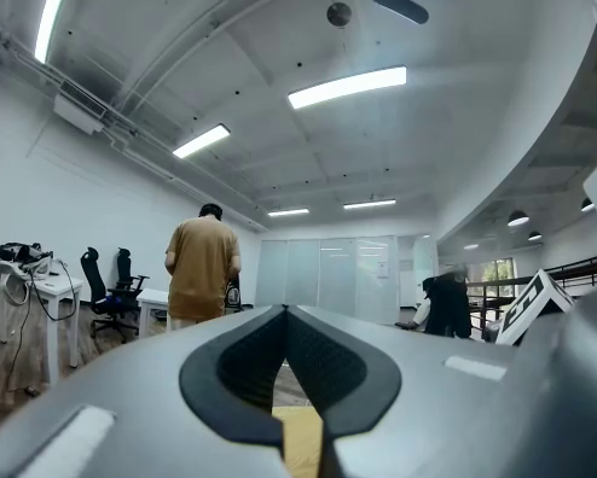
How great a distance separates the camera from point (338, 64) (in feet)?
4.800

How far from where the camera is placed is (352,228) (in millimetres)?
4228

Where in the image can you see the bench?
(302,447)

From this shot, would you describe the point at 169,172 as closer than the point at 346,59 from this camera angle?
No

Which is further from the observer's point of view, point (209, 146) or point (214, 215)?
point (209, 146)

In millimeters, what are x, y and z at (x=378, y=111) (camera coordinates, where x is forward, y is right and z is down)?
(2047, 1124, -1694)

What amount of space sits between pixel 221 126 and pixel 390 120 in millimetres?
2272

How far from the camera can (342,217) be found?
439.8 centimetres

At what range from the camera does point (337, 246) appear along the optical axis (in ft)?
13.794

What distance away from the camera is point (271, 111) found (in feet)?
6.950

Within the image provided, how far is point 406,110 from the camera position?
1.961 metres

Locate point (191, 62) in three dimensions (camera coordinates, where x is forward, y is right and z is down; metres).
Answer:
(1.288, -1.163, -1.969)

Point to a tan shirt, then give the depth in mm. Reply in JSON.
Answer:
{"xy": [198, 267], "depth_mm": 1044}

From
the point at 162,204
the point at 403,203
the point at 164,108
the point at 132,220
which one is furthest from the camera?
the point at 403,203

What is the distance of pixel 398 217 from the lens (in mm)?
3896

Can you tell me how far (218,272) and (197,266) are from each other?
0.140 meters

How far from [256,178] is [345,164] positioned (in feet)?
5.951

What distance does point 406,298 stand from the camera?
11.371 feet

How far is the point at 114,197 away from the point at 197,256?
2593 millimetres
